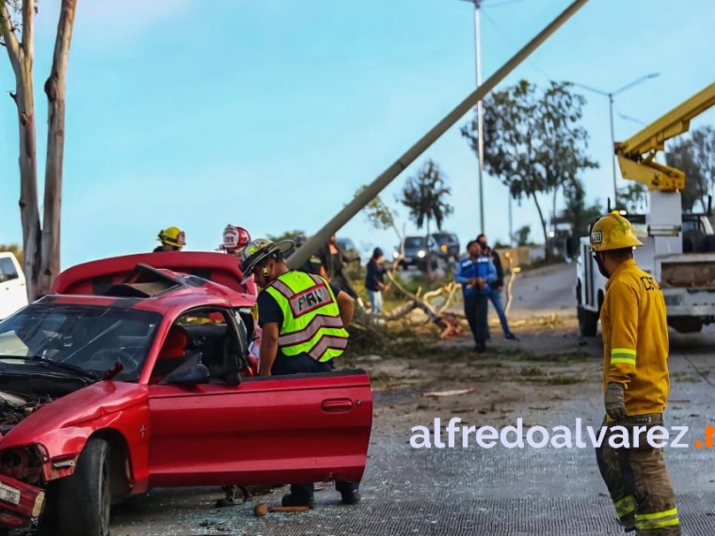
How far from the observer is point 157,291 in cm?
841

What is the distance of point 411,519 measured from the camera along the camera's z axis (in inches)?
287

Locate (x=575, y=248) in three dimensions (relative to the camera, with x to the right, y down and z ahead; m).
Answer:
(3.62, -0.32, 20.10)

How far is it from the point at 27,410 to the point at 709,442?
5.75 m

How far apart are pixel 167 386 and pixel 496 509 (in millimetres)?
2198

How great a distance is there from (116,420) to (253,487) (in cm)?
207

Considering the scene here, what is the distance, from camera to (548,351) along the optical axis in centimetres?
1863

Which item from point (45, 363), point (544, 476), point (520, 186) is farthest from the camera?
point (520, 186)

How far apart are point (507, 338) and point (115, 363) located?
46.9ft

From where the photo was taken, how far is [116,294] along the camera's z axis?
27.5 ft

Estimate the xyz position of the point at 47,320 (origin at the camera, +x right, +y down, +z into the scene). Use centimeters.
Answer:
(-200, 34, 773)

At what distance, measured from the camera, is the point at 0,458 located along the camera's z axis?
6080 mm

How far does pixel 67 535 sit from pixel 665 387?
317 centimetres

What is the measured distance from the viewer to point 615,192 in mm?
65246

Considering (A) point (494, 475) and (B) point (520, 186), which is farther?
(B) point (520, 186)

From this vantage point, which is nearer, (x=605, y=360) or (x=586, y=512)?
(x=605, y=360)

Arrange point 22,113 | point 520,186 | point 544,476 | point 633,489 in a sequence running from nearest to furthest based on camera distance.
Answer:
1. point 633,489
2. point 544,476
3. point 22,113
4. point 520,186

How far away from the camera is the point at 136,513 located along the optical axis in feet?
25.0

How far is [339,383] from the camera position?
730 centimetres

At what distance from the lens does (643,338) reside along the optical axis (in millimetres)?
5945

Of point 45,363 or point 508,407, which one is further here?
point 508,407

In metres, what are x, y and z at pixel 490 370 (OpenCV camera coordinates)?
(1.76, 1.36, 15.92)

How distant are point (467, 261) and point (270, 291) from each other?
36.7 feet
